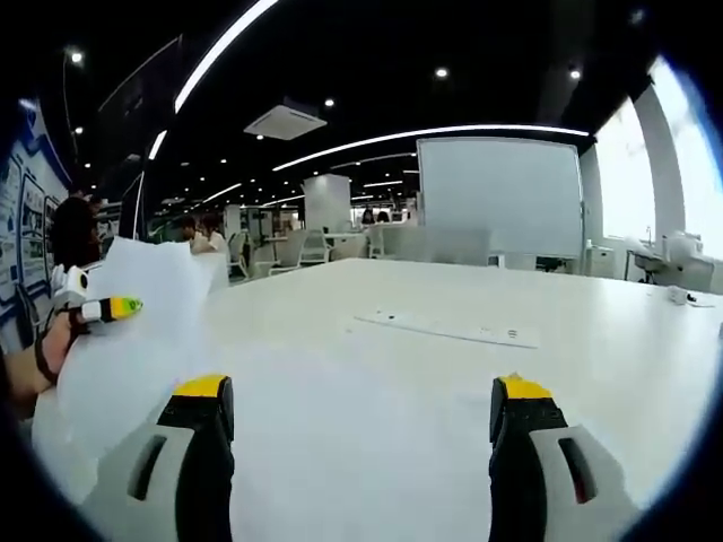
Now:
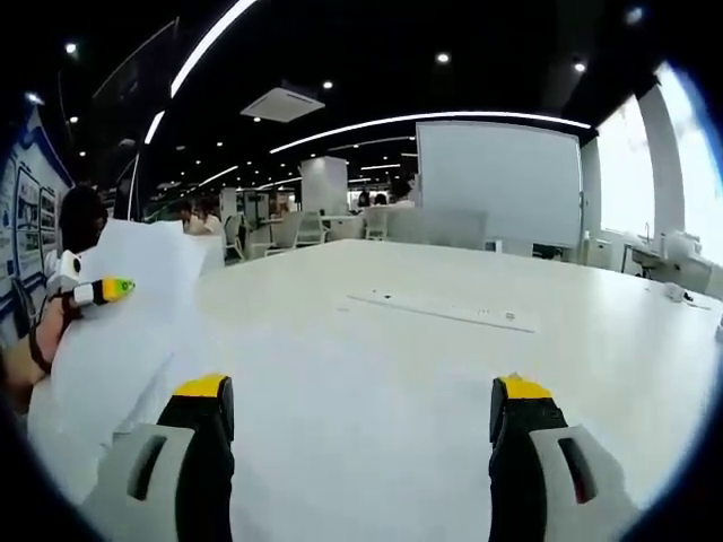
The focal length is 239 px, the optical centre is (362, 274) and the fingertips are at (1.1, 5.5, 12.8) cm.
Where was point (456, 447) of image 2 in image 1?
[457, 458]
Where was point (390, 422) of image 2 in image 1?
[392, 436]
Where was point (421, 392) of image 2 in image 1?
[424, 408]
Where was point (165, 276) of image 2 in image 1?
[173, 296]
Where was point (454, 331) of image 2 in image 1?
[457, 349]
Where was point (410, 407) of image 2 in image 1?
[413, 422]
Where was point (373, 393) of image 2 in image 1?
[377, 410]
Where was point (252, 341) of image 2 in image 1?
[258, 360]
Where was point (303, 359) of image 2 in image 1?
[309, 378]
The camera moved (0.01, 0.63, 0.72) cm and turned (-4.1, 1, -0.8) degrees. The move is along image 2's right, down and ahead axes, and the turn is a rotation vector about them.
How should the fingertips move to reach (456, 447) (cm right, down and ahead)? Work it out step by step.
Same point in image 1: (457, 458)
Lens distortion: too large to triangulate
Depth ~ 12.0 cm
Right of the camera ~ 6.3 cm
Down from the camera ~ 11.6 cm
Offset = (right, down, depth) - fingertips = (6.3, 11.6, 12.0) - (1.1, 5.5, 12.8) = (5.2, 6.1, -0.8) cm
If I closed now, would that point be between the fingertips? no
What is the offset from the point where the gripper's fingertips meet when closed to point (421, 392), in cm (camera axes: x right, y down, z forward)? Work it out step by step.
Same point in image 1: (424, 408)
Lens distortion: too large to triangulate
Depth ~ 18.1 cm
Right of the camera ~ 5.1 cm
Down from the camera ~ 10.0 cm
Offset = (right, down, depth) - fingertips = (5.1, 10.0, 18.1) - (1.1, 5.5, 12.8) = (4.0, 4.5, 5.3) cm
If I closed now, would that point be between the fingertips? no
